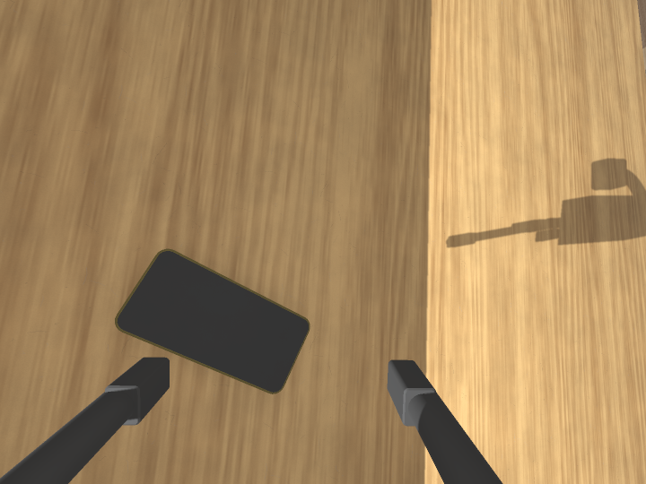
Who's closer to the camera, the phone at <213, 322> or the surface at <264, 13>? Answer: the phone at <213, 322>
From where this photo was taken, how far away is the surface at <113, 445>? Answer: 24.9 cm
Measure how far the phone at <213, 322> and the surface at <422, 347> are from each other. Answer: 23.5 cm
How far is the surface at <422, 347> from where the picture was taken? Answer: 37.3 cm
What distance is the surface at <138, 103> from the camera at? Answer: 28.7 cm
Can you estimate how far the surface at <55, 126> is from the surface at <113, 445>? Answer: 25.6 cm
